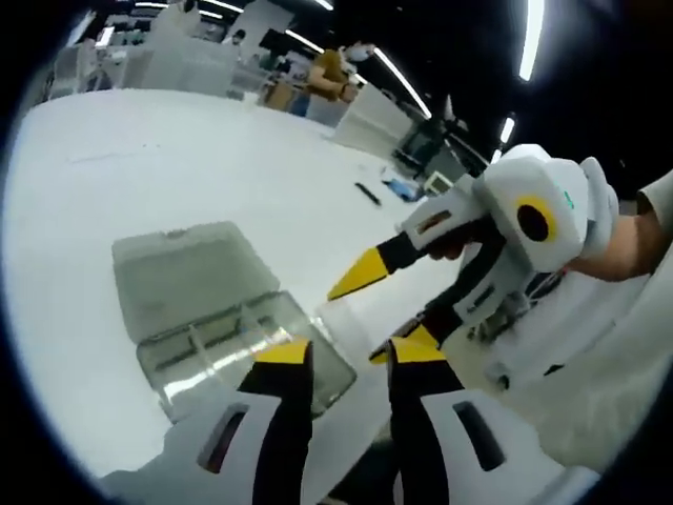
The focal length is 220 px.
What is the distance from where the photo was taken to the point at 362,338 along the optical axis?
0.288 metres

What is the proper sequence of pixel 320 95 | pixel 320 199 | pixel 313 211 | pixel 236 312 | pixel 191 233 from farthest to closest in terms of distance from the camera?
1. pixel 320 95
2. pixel 320 199
3. pixel 313 211
4. pixel 191 233
5. pixel 236 312

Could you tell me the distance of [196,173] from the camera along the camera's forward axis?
324mm

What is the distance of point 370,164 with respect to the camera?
1144 mm

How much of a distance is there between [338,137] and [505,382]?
9.384 ft

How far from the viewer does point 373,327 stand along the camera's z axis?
315 millimetres

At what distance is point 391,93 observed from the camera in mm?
4073

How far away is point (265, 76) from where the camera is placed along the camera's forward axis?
2.011 metres

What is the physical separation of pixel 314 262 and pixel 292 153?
449 millimetres

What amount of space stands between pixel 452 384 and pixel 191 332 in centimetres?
17.3

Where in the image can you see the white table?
(158, 158)

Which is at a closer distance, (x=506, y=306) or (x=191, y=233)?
(x=191, y=233)

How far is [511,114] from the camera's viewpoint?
2886mm

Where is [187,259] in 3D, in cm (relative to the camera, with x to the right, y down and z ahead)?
(-18.1, 1.6, 20.8)

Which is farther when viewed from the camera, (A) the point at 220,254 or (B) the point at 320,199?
(B) the point at 320,199

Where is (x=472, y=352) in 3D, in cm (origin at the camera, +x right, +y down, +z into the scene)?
(135.4, 115.6, 190.9)

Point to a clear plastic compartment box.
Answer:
[216,310]

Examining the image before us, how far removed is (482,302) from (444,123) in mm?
2350

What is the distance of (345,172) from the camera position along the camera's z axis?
0.787 meters
